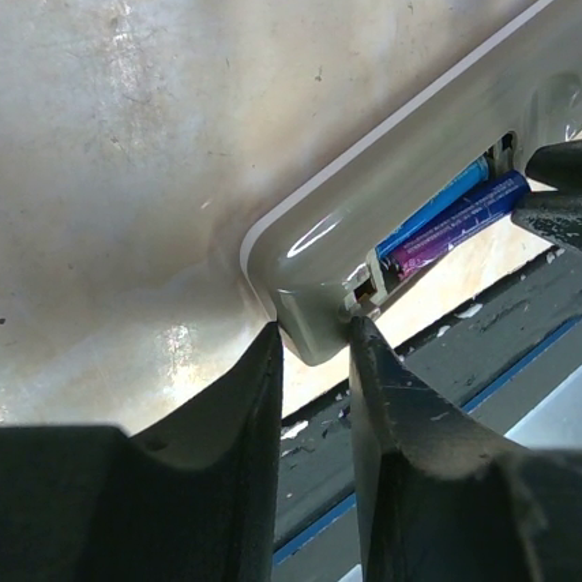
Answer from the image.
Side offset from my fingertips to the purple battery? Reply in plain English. Roughly 4.4 centimetres to the right for the purple battery.
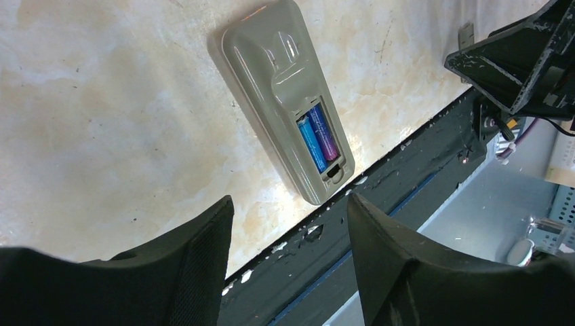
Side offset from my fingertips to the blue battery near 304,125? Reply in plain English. Roughly 0.8 centimetres to the right for the blue battery near 304,125.
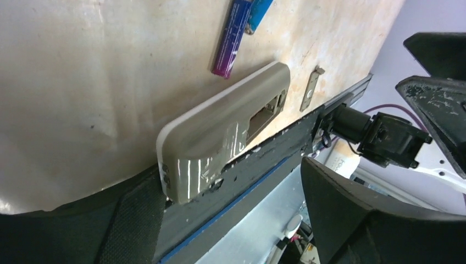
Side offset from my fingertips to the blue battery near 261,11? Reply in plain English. Roughly 1.4 centimetres to the right for the blue battery near 261,11.
